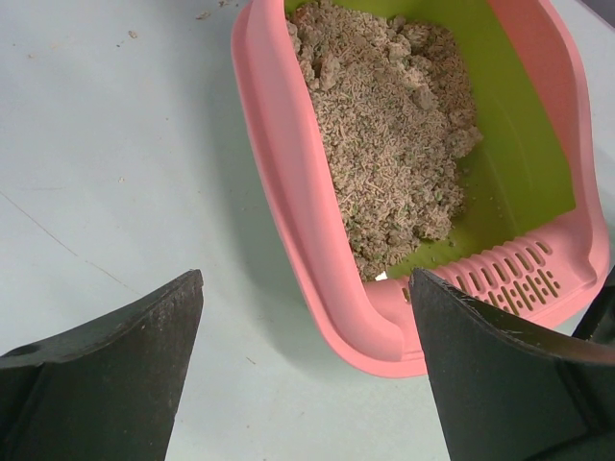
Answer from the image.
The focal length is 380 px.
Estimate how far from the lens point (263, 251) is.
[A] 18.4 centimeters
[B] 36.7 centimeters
[B] 36.7 centimeters
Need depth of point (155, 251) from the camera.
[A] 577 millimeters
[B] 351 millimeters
[B] 351 millimeters
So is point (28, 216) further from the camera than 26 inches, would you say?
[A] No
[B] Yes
[A] No
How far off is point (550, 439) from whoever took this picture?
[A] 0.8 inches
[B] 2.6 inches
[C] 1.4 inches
[B] 2.6 inches
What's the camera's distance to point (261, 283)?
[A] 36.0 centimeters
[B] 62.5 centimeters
[A] 36.0 centimeters
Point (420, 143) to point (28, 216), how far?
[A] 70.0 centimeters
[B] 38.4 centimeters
[B] 38.4 centimeters
